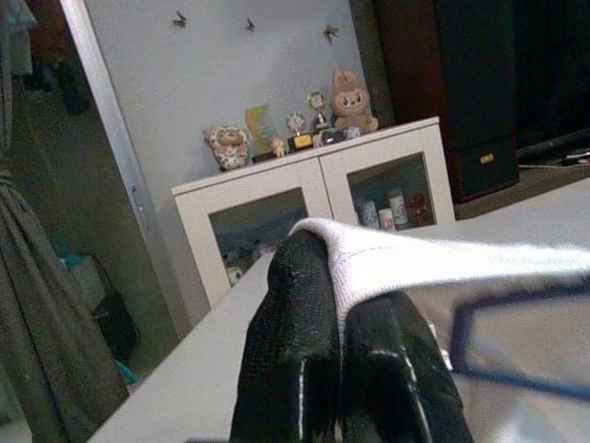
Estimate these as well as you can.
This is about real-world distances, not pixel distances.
The distance from the spot at 111,362 to the spot at 246,383 is one thousand two hundred fifteen millimetres.
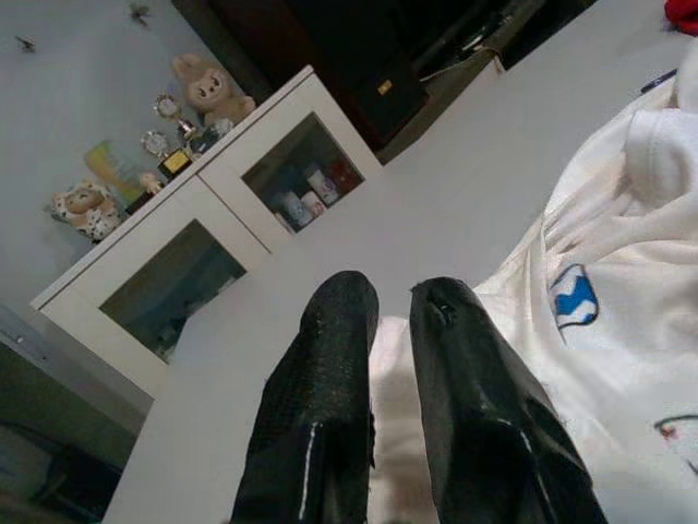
The distance from the spot at 627,40 to the spot at 665,55 is ninety-two millimetres.
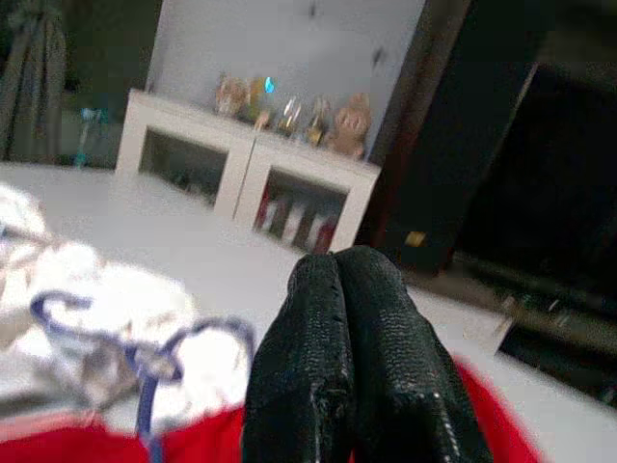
The distance from the spot at 138,360 to the spot at 386,326 is two hundred fifty-two millimetres.
